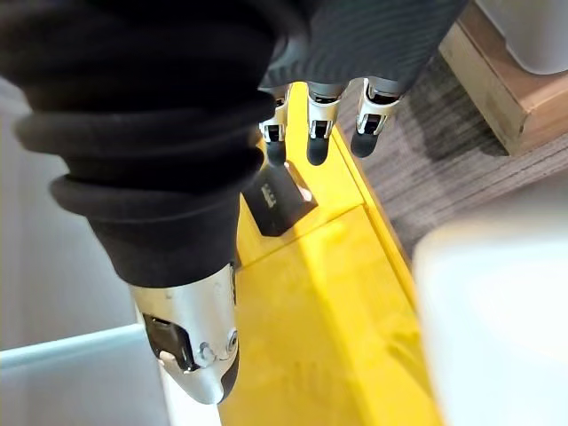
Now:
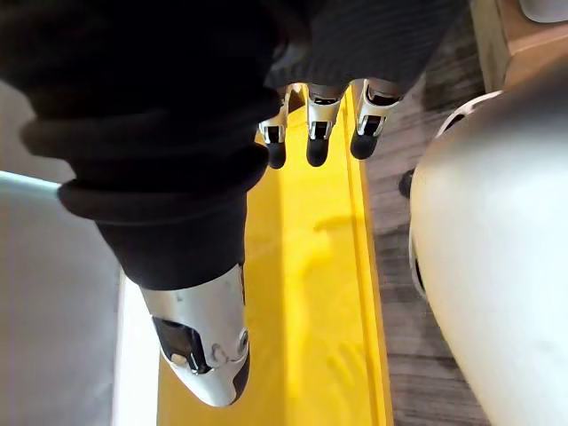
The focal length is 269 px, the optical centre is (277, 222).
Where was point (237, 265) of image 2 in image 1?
on the gripper
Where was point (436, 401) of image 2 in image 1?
out of view
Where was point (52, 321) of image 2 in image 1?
out of view
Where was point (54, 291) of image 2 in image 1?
out of view
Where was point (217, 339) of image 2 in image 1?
on the gripper
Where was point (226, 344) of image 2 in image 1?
on the gripper
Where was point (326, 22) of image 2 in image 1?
on the gripper
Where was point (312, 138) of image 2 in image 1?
on the gripper
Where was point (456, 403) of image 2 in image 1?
out of view
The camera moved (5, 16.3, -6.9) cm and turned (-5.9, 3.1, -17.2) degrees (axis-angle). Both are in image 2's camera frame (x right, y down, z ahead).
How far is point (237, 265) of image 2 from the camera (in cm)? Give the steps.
Match in image 1: it moves with the camera, so can't triangulate
Estimated depth ≈ 6.5 cm
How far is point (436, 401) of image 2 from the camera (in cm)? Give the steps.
Match in image 1: out of view, so can't triangulate
Estimated depth ≈ 49.0 cm
